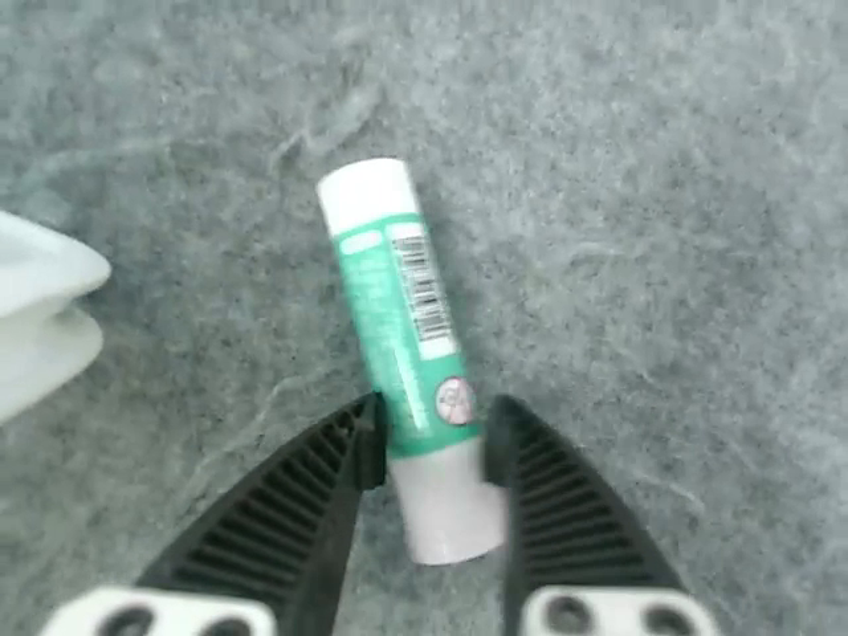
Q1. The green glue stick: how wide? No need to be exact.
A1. Around 0.02 metres across.

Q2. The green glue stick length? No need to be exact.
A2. 0.08 metres, roughly.

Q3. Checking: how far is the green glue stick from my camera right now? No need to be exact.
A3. 0.12 metres.

